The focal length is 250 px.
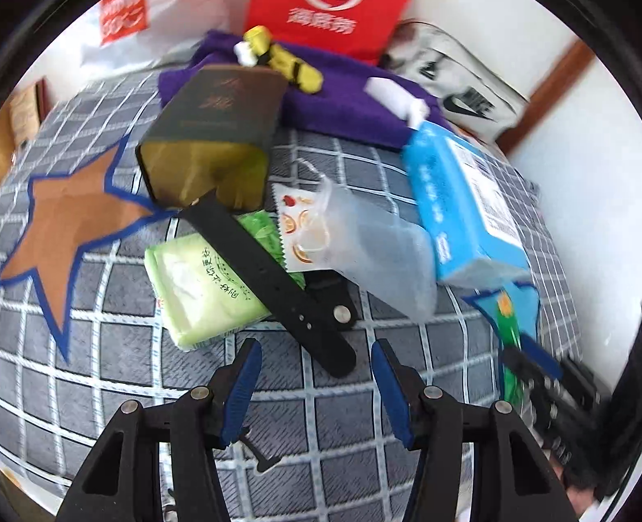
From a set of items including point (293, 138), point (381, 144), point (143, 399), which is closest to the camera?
point (143, 399)

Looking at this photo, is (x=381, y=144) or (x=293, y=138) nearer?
(x=293, y=138)

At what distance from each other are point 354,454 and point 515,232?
0.733 feet

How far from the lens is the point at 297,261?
0.137m

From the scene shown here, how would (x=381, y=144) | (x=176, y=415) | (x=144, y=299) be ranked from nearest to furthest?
(x=176, y=415) < (x=144, y=299) < (x=381, y=144)

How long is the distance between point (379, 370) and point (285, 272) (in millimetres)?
65

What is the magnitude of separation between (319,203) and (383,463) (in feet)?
0.573

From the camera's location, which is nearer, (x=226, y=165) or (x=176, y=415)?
(x=176, y=415)

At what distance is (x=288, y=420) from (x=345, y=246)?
107mm

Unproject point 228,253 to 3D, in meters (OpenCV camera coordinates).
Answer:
(-0.047, -0.004, 0.122)

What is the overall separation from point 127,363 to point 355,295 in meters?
0.149

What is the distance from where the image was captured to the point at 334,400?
0.425 ft

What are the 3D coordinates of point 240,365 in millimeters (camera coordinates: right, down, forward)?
(-32, 41, 89)

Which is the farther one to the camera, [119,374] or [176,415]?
[119,374]

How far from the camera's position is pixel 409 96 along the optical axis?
29.5 centimetres

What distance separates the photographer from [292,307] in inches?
4.75

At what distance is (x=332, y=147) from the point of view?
225 mm

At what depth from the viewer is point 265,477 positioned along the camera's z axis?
0.097 metres

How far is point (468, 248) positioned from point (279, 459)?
18.0cm

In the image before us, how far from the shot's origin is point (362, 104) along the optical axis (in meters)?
0.290

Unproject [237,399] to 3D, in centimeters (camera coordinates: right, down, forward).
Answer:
(-3.0, 4.9, 7.7)

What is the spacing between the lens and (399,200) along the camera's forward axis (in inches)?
8.76

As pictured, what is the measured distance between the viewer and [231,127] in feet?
0.379
